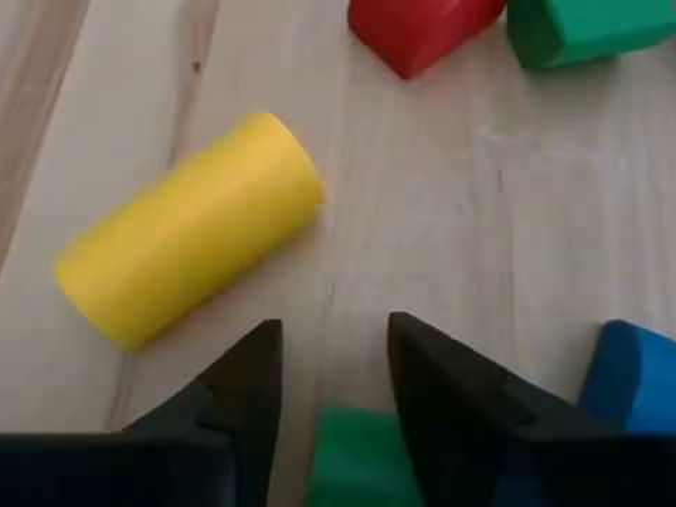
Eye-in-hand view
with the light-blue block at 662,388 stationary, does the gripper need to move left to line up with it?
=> no
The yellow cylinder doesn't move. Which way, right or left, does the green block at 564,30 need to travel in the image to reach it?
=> left
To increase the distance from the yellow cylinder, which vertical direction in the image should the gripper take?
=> down
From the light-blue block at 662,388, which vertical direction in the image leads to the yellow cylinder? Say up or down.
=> up
